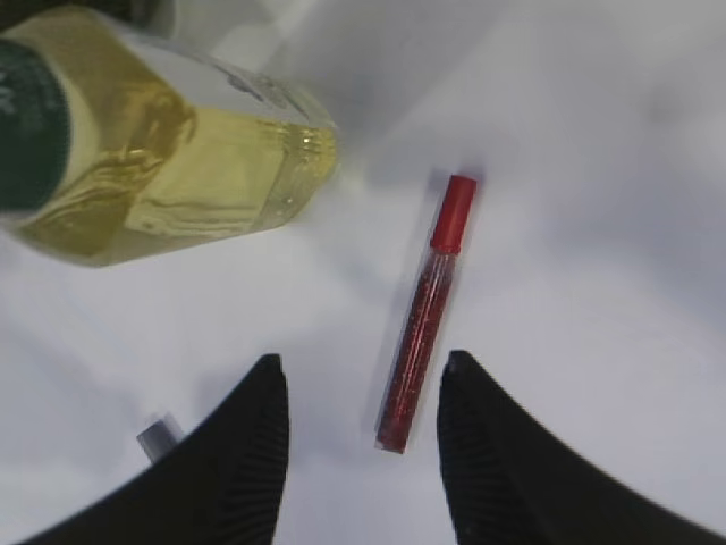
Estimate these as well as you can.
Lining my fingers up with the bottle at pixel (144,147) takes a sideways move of two inches left.
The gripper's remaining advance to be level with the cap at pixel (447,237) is five inches.
